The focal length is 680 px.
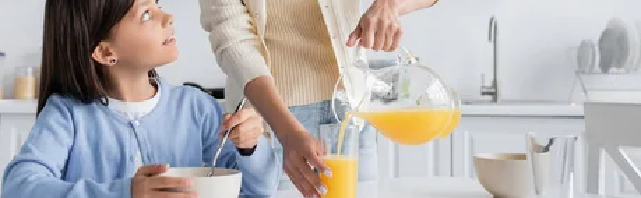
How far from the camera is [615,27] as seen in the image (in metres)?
2.52

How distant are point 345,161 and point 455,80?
6.50 ft

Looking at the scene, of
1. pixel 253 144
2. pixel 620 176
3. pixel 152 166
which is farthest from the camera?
pixel 620 176

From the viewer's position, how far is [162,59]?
41.1 inches

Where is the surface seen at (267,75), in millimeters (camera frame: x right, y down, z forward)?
(-85, -37, 1089)

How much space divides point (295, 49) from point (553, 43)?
70.9 inches

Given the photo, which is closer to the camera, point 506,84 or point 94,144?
point 94,144

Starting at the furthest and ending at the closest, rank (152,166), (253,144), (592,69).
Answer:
1. (592,69)
2. (253,144)
3. (152,166)

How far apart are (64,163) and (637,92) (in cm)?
223

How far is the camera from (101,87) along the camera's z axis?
1.02 m

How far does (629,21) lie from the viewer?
2.72 m

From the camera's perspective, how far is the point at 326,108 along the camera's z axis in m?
1.20

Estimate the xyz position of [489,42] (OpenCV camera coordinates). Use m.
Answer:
(0.67, -0.22, 2.70)

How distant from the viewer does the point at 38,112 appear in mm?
1024

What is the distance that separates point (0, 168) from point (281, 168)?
1.52 meters

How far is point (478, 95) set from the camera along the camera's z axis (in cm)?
269

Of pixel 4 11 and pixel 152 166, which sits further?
pixel 4 11

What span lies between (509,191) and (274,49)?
1.70 ft

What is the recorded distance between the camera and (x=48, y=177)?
0.79 metres

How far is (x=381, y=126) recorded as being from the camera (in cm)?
89

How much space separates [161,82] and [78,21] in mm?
167

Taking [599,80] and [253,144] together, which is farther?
[599,80]

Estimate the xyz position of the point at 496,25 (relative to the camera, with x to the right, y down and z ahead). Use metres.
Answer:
(0.65, -0.27, 2.53)
